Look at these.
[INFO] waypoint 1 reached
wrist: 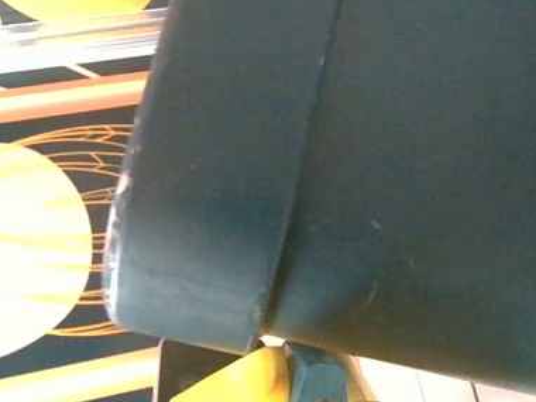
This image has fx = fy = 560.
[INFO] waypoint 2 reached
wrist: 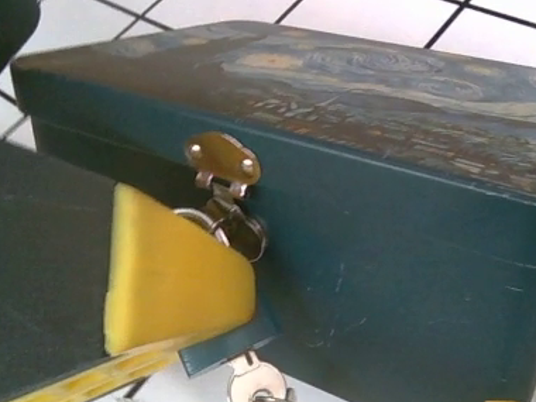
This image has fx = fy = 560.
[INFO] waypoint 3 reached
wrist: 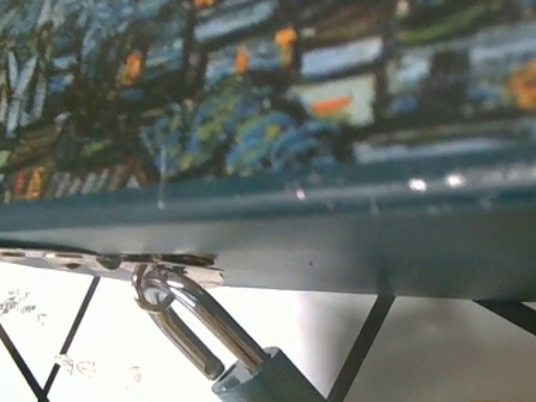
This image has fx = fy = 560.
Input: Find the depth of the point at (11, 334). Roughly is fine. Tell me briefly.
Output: Roughly 216 mm from the viewpoint.
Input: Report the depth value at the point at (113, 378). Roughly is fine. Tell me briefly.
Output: About 168 mm from the camera.
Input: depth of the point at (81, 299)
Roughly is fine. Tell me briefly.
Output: About 191 mm from the camera.
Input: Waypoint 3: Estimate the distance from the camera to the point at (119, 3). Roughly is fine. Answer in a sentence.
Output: It's 61 mm away.
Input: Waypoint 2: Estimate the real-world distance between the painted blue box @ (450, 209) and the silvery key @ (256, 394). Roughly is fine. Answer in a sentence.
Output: I'd say 63 mm.
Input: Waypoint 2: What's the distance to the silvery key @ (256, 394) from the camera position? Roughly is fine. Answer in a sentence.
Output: The camera is 132 mm from the silvery key @ (256, 394).
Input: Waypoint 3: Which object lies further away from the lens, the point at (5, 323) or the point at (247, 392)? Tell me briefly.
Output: Looks like the point at (5, 323).
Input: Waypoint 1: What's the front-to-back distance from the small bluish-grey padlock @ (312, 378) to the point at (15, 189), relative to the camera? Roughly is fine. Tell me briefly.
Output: Looks like 599 mm.
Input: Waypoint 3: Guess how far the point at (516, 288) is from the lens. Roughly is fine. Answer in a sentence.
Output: The point at (516, 288) sits about 75 mm away.
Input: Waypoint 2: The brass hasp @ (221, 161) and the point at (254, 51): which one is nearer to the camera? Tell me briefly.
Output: Going with the brass hasp @ (221, 161).
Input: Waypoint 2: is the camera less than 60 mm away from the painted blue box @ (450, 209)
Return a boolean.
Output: False
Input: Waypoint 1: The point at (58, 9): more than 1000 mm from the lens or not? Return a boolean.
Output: False
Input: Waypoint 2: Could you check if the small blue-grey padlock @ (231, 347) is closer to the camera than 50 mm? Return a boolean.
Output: False
